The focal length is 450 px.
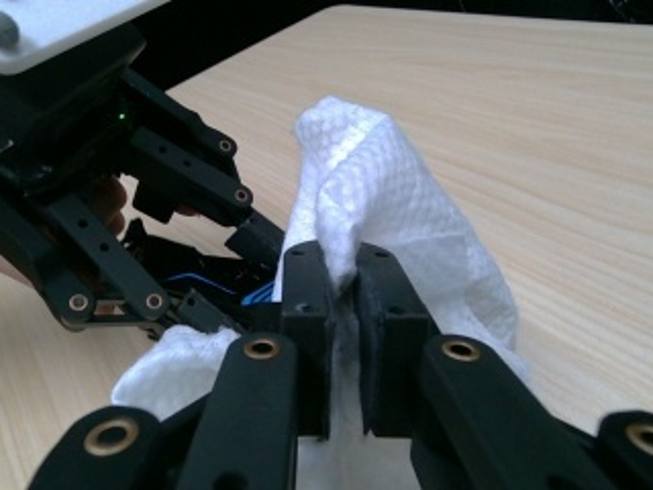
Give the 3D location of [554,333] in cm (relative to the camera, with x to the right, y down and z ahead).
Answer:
(9.5, 3.7, 19.3)

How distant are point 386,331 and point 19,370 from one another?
0.811ft

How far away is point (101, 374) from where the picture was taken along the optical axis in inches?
8.66

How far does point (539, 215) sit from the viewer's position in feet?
0.80

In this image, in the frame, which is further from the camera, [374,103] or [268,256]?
[374,103]

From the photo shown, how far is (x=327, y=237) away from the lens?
0.10m

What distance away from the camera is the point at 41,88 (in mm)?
110

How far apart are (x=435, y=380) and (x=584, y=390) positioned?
0.464ft

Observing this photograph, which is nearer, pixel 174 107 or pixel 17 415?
pixel 174 107

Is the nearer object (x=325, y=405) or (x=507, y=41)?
(x=325, y=405)

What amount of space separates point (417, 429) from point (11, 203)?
0.14 m

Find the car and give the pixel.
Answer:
(201, 282)

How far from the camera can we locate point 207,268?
7.16 inches

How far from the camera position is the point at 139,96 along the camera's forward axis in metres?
0.16

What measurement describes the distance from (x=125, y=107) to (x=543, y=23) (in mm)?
408

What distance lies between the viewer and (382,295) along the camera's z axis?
0.264 feet

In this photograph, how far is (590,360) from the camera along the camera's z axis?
18.2 centimetres

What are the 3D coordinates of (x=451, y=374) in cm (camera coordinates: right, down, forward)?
(1.7, 1.8, 6.3)
